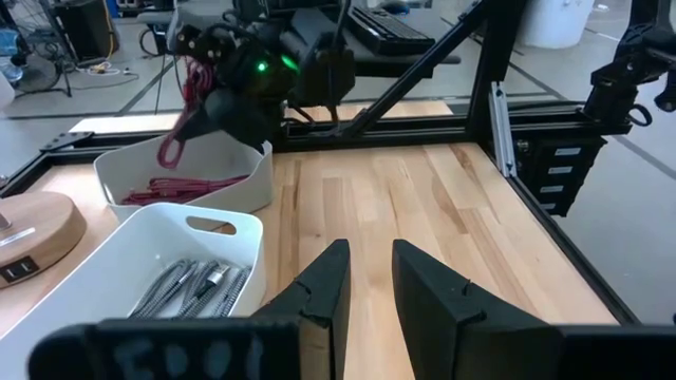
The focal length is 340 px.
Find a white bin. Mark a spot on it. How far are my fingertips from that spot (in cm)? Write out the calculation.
Where the fingertips would meet: pixel (372, 252), depth ~ 11.0 cm
White bin: pixel (217, 158), depth ~ 52.2 cm
Ahead = object depth - fingertip depth = 52.2 - 11.0 = 41.2 cm
Right of the fingertips ~ -20.0 cm
Down from the fingertips ~ -7.2 cm
Straight-line distance = sqrt(ahead**2 + right**2 + down**2) = sqrt(41.2**2 + (-20.0)**2 + (-7.2)**2) = 46.4 cm
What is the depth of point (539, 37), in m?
3.59
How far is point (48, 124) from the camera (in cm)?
259.5
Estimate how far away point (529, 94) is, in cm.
273.8
